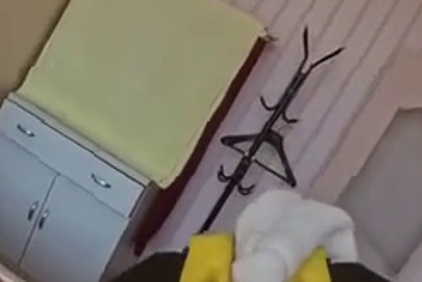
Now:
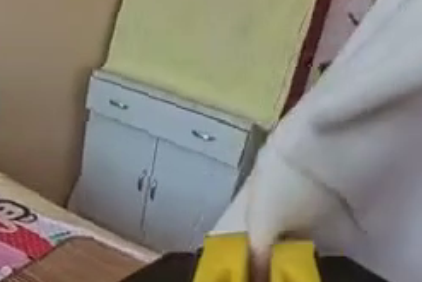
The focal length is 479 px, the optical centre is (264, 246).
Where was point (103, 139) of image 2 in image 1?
[4, 162]
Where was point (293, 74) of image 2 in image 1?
[197, 141]
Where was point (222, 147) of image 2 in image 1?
[116, 196]
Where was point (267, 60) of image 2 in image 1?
[175, 123]
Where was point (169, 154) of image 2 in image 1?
[65, 191]
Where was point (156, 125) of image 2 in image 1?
[57, 161]
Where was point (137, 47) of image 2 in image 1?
[56, 79]
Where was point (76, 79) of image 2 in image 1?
out of view
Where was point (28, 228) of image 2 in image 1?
out of view
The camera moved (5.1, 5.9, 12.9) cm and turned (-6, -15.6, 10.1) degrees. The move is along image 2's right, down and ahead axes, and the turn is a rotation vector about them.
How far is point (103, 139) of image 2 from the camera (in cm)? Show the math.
In image 1: (4, 162)
Lens distortion: too large to triangulate
Depth ≈ 244.0 cm
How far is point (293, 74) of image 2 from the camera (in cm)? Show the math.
In image 1: (197, 141)
Lens distortion: too large to triangulate
Depth ≈ 226.8 cm
